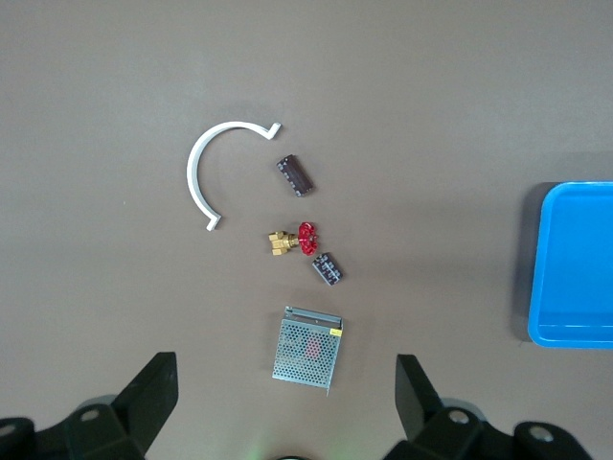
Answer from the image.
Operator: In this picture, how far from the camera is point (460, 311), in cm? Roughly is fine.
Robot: 62
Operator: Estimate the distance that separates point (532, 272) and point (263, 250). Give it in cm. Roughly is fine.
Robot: 44
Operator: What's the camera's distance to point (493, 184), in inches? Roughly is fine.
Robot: 23
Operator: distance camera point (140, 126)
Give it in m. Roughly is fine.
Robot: 0.59
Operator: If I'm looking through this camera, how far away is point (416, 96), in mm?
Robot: 555
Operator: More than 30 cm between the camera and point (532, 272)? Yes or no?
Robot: yes
